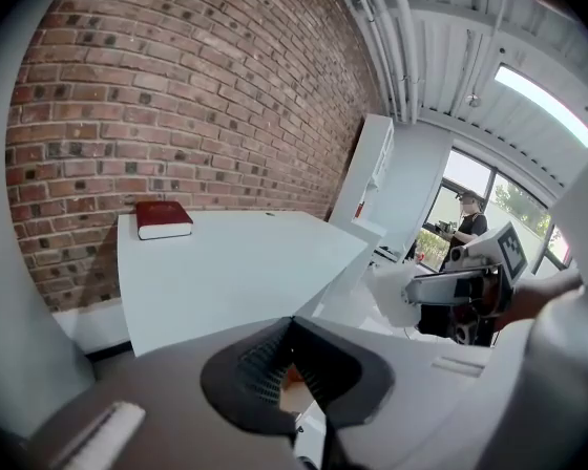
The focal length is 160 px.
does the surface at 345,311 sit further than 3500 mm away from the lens no
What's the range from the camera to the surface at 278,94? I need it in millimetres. approximately 666 mm
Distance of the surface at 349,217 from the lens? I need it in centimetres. approximately 167.2 cm
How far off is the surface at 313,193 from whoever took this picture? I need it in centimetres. approximately 138.3 cm
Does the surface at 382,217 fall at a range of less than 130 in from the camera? yes
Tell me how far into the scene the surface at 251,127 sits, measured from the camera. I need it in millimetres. approximately 662 mm
